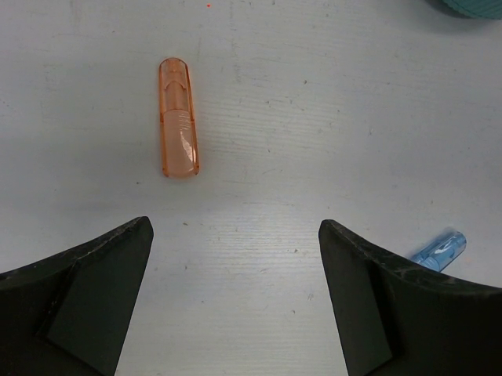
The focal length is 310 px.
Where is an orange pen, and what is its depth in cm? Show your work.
Position in the image: (180, 152)
Opposite edges: (174, 58), (181, 177)
Apparent size = √((181 - 174)² + (177 - 58)²) = 119 px
Real size ≈ 8.5 cm
Depth = focal length × real size / apparent size = 310 × 8.5 / 119 = 22.1 cm
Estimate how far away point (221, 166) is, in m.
0.24
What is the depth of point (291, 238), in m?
0.26
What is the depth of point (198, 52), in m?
0.23
